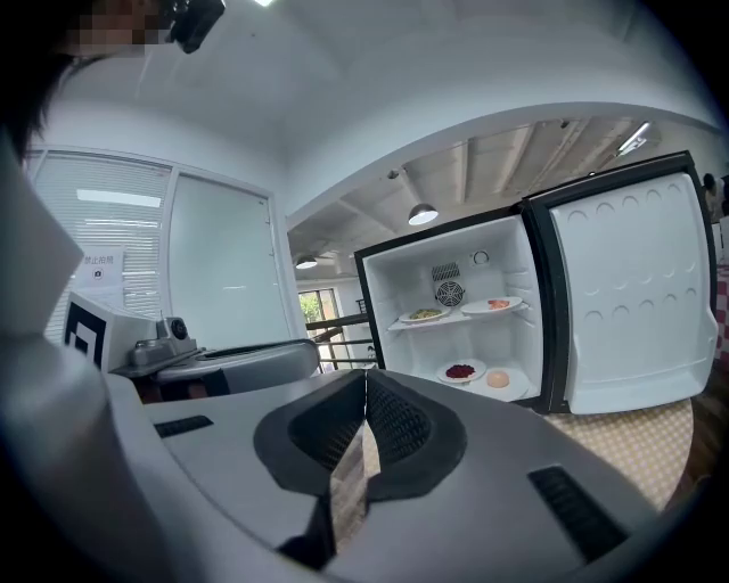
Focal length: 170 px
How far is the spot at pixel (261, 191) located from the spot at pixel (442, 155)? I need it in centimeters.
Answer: Roughly 338.7 centimeters in a straight line.
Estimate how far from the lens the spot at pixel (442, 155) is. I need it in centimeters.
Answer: The depth is 280.8 centimeters.
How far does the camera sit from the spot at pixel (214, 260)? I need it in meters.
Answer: About 1.038 meters from the camera.
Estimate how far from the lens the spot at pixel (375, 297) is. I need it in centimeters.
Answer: It's about 44.1 centimeters away.
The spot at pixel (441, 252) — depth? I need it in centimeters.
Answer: Its depth is about 48.5 centimeters.
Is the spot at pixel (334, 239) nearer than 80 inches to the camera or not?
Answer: no
